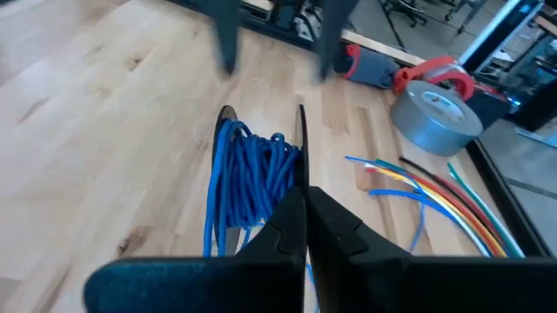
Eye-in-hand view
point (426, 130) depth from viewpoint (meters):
0.428
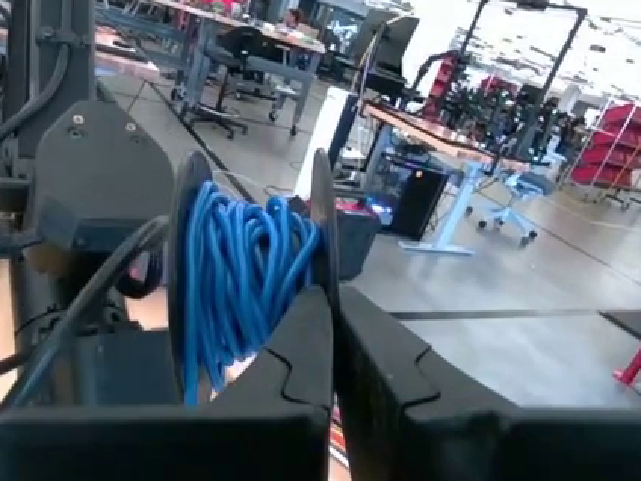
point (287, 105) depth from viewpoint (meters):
5.283
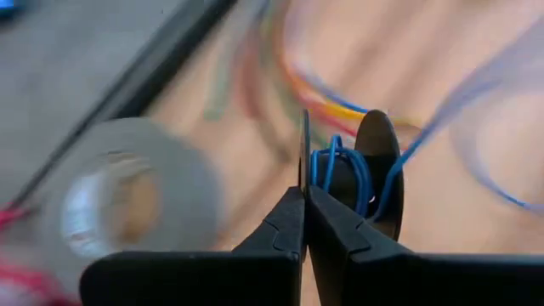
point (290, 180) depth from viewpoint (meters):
0.228
